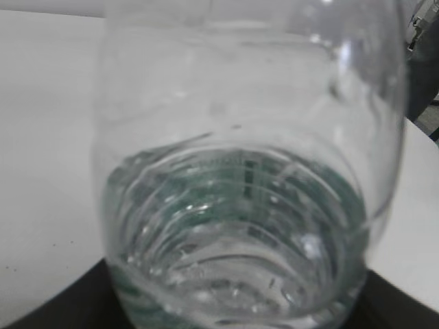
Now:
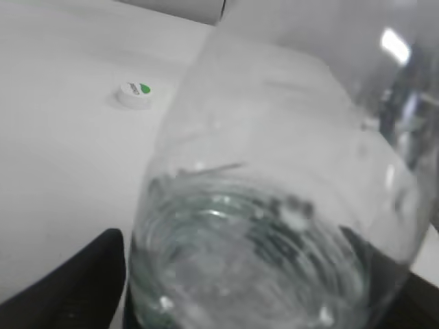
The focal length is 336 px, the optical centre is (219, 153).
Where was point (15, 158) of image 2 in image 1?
[7, 171]
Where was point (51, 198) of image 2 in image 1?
[46, 205]
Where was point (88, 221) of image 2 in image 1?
[86, 223]
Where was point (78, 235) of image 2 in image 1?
[77, 238]
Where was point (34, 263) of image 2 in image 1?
[33, 271]
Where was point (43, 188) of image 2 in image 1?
[38, 196]
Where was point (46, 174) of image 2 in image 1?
[40, 183]
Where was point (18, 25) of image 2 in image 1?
[3, 46]
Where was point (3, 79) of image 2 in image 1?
out of view
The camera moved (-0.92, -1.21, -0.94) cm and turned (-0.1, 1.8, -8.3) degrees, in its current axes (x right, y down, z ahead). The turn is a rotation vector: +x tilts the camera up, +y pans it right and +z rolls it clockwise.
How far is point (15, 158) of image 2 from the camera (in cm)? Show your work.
Match in image 1: (7, 171)
Lens distortion: small
Without the rotation = (7, 171) rotated by (0.1, -1.8, 8.3) degrees = (-8, 139)
Shift in x = -8 - 15 = -23 px
Pixels from centre = -8 - 219 = -227 px
Depth = (focal length * move right - pixels from centre * move ahead) / shift = (336 * (-0.92) - (-227) * (-0.94)) / (-23) = (-309.12 - 213.38) / (-23) = -522.5 / (-23) = 22.7 cm
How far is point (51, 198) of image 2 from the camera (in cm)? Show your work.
Match in image 1: (46, 205)
Lens distortion: small
Without the rotation = (46, 205) rotated by (0.1, -1.8, 8.3) degrees = (27, 179)
Shift in x = 27 - 51 = -24 px
Pixels from centre = 27 - 219 = -192 px
Depth = (focal length * move right - pixels from centre * move ahead) / shift = (336 * (-0.92) - (-192) * (-0.94)) / (-24) = (-309.12 - 180.48) / (-24) = -489.6 / (-24) = 20.4 cm
